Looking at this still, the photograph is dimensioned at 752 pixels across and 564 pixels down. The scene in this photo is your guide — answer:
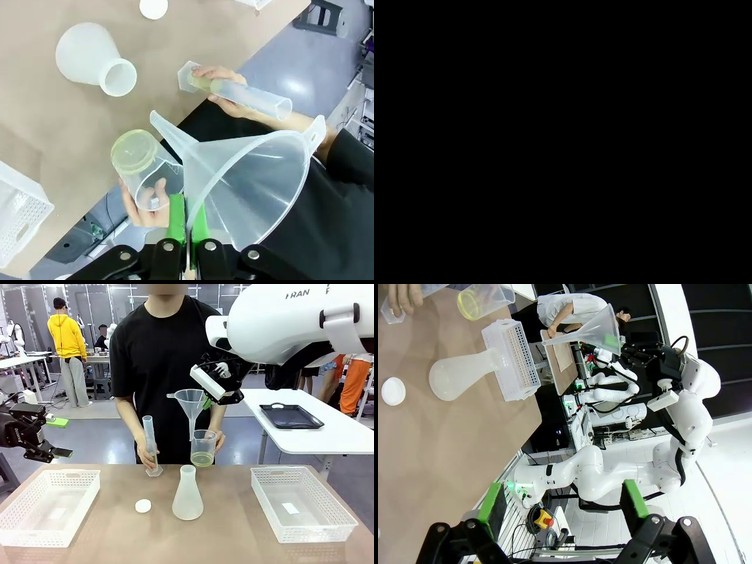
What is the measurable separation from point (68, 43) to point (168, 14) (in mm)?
211

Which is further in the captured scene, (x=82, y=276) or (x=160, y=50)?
(x=160, y=50)

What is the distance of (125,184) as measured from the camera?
1.399ft

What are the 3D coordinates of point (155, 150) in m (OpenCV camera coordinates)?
(-0.050, 0.016, 0.429)

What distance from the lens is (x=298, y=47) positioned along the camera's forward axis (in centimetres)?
234.4

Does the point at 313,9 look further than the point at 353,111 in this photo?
No

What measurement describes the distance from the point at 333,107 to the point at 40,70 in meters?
4.034

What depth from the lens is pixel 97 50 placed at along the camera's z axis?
33.7 cm

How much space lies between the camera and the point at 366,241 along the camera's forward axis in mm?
397

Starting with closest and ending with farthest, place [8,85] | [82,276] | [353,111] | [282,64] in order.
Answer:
1. [82,276]
2. [8,85]
3. [282,64]
4. [353,111]

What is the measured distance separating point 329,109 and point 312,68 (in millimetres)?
1138

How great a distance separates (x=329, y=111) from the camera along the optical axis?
141.59 inches

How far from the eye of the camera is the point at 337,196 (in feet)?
1.552

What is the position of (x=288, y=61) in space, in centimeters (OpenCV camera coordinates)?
(95.1, -73.3, 235.8)

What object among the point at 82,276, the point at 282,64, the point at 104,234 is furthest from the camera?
the point at 282,64

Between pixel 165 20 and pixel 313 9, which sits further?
pixel 313 9

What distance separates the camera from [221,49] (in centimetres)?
60.9

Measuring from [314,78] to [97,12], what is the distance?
2960mm

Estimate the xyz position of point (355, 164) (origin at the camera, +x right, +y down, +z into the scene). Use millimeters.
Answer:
(366, 53, 512)

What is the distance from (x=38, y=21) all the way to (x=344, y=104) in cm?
451.4

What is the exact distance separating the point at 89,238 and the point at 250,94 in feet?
4.016

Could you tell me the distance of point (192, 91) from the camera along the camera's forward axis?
0.611m

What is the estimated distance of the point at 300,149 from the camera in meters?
0.150
